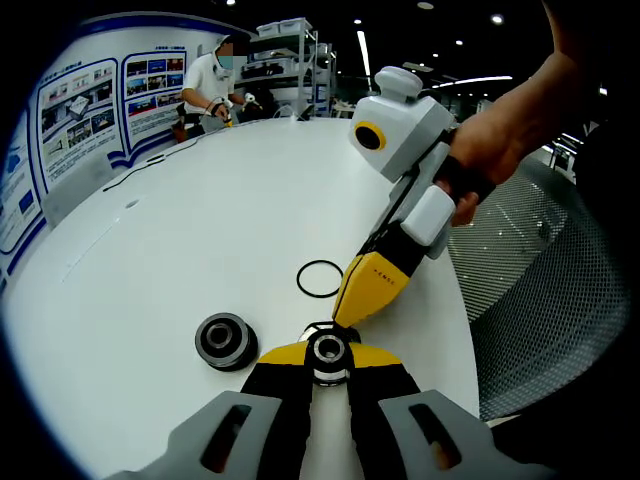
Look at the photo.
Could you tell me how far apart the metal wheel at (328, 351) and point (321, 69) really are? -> roughly 3.643 m
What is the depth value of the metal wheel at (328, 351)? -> roughly 0.125 m
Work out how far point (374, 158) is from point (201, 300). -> roughly 0.196 m
